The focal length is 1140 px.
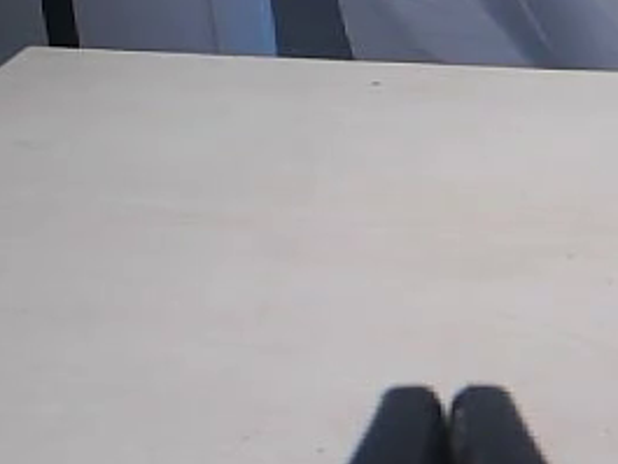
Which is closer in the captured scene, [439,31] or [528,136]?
[528,136]

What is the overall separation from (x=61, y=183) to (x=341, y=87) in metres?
0.17

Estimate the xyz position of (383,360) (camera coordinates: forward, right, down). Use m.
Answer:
(0.456, 0.030, 0.050)

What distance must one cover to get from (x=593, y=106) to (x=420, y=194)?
0.14m

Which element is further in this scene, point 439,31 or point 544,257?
point 439,31

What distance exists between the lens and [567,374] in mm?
437

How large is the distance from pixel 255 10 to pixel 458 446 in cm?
103.0

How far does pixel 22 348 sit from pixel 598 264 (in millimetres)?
244

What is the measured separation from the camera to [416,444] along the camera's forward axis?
0.10 metres

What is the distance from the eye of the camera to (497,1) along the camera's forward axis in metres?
0.92

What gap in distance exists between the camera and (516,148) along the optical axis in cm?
59.8

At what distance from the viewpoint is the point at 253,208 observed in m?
0.57

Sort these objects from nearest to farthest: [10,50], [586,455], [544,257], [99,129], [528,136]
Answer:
[586,455]
[544,257]
[528,136]
[99,129]
[10,50]

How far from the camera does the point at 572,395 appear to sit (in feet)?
1.40

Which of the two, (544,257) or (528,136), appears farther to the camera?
(528,136)

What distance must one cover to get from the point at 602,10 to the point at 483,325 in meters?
0.47

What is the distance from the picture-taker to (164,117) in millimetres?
670

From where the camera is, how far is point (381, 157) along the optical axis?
1.983 feet

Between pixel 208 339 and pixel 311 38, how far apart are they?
63.9cm

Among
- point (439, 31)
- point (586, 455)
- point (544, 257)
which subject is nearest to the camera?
point (586, 455)

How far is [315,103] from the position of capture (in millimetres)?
669

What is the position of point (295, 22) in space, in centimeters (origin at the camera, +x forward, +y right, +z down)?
(107.8, -1.3, -19.8)

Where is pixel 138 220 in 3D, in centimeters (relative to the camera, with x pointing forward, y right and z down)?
(56.9, -8.1, -0.6)
